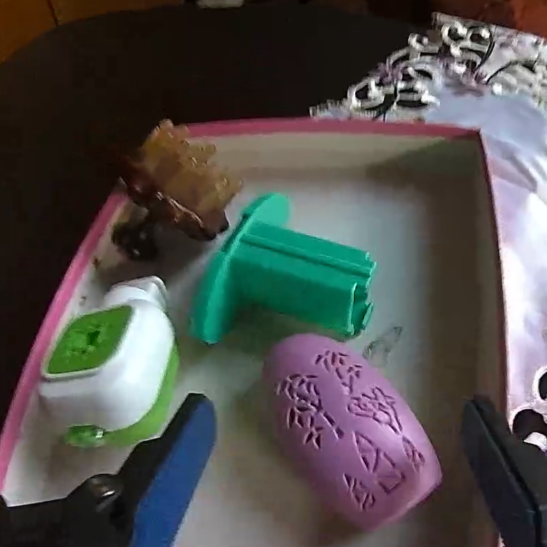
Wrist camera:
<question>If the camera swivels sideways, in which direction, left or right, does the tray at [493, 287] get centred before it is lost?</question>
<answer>right</answer>
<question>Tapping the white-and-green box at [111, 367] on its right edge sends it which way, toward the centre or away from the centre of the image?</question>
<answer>away from the centre</answer>
